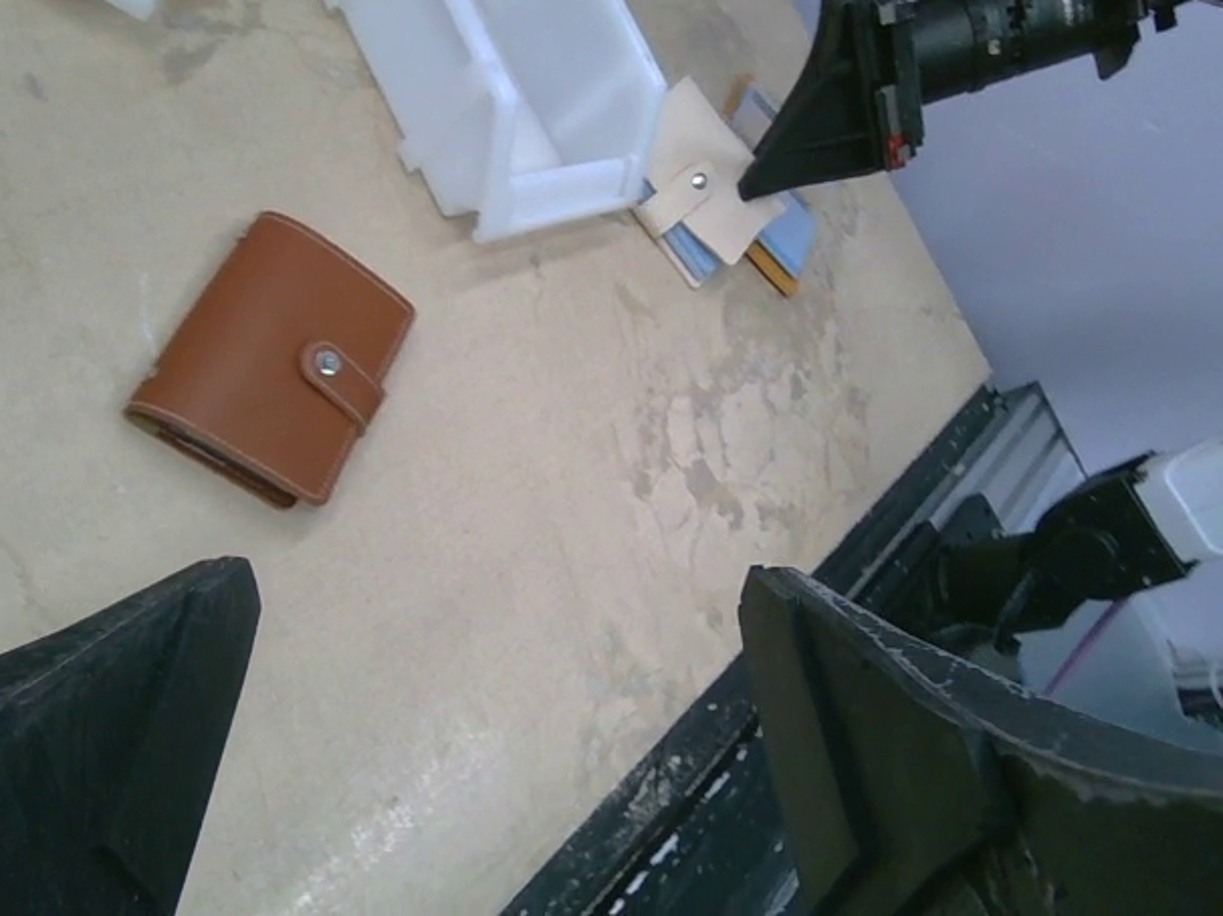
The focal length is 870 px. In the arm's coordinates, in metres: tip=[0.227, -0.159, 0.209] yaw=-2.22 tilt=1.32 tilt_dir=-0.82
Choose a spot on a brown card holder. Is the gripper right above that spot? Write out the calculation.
Brown card holder: pixel (273, 356)
Spot straight below the gripper: (193, 705)
Error right in the image ≈ 0.002 m
Error up in the image ≈ 0.127 m
Image right, in the arm's axes = (cos(yaw), sin(yaw)) = (cos(-2.22), sin(-2.22)) = (-0.605, -0.797)
Image up, in the arm's axes = (-sin(yaw), cos(yaw)) = (0.797, -0.605)
Move = error right × image right + error up × image up = 0.002 × (-0.605, -0.797) + 0.127 × (0.797, -0.605) = (0.100, -0.078) m
New position = tip + move = (0.227, -0.159) + (0.100, -0.078) = (0.327, -0.237) m
Length of the move = √(0.100² + (-0.078)²) = 0.127 m
Lined up (within 0.02 m)? 0.127 ≥ 0.02, so no
